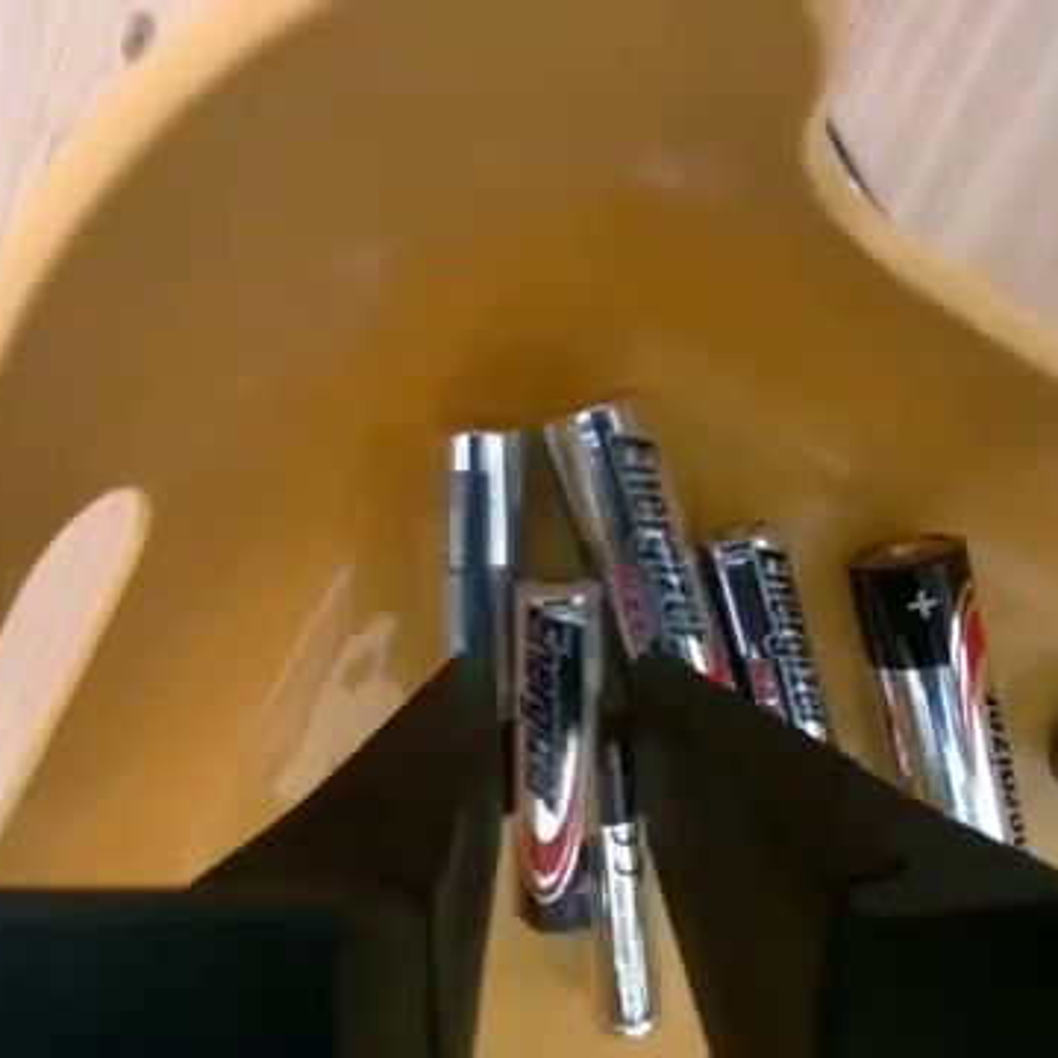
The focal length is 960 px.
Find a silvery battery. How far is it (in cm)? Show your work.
Location: (606, 456)
Endpoints: (594, 569), (685, 538)
Span in the image = √((685 − 594)² + (569 − 538)²) = 96 px
Real span ≈ 1.2 cm
Depth = focal length × real span / span in the image = 960 × 1.2 / 96 = 12.0 cm
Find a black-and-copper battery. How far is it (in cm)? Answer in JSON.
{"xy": [745, 556], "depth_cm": 12.1}
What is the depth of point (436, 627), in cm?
13.3
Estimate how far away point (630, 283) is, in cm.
12.1
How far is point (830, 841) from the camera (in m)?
0.064
